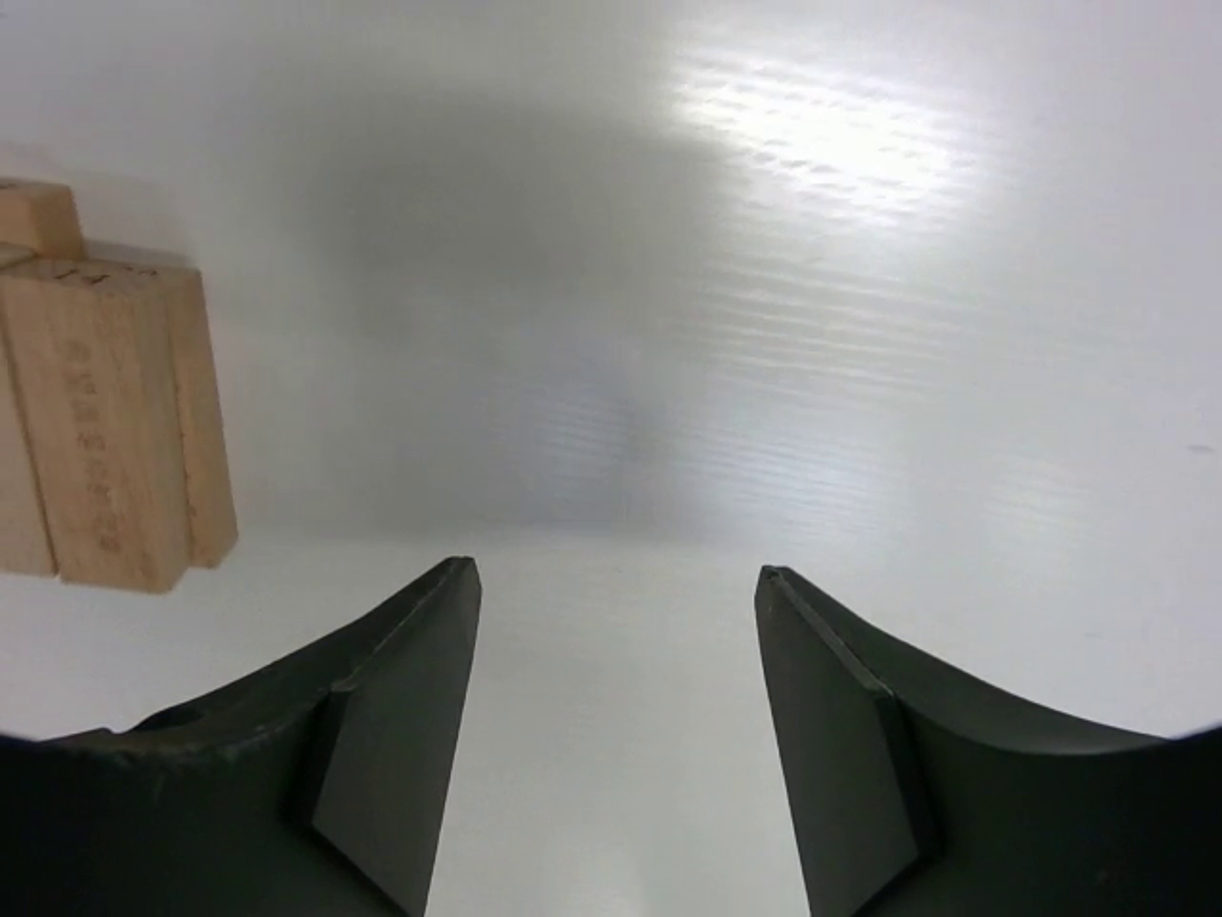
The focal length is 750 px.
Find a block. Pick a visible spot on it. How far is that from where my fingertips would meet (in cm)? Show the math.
Where the fingertips would meet: at (610, 577), depth ≈ 14.9 cm
Block: at (86, 323), depth ≈ 14.6 cm
Forward = object depth - fingertip depth = 14.6 - 14.9 = -0.3 cm
Right of the fingertips ≈ -10.3 cm
Down from the fingertips ≈ -5.0 cm
Total distance = sqrt(forward^2 + right^2 + down^2) = sqrt((-0.3)^2 + (-10.3)^2 + (-5.0)^2) = 11.5 cm
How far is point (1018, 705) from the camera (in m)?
0.078
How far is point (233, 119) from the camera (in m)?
0.155
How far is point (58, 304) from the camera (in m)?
0.144
